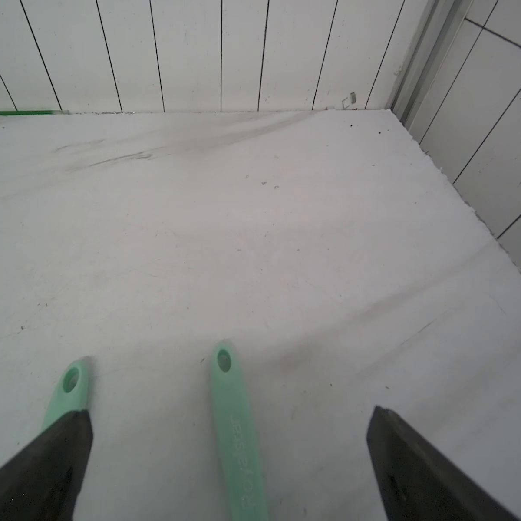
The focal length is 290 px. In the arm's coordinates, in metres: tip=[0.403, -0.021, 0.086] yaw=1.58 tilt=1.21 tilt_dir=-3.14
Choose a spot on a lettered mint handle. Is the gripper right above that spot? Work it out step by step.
Lettered mint handle: at (239, 450)
Spot straight below the gripper: (224, 465)
Gap right in the image ≈ 0.008 m
Gap up in the image ≈ 0.007 m
Image right, in the arm's axes = (cos(yaw), sin(yaw)) = (cos(1.58), sin(1.58)) = (-0.009, 1.000)
Image up, in the arm's axes = (-sin(yaw), cos(yaw)) = (-1.000, -0.009)
Move = gap right × image right + gap up × image up = 0.008 × (-0.009, 1.000) + 0.007 × (-1.000, -0.009) = (-0.007, 0.008) m
Target = tip + move = (0.403, -0.021) + (-0.007, 0.008) = (0.396, -0.013) m
Length of the move = √((-0.007)² + 0.008²) = 0.011 m
Lined up (within 0.02 m)? 0.011 < 0.02, so yes
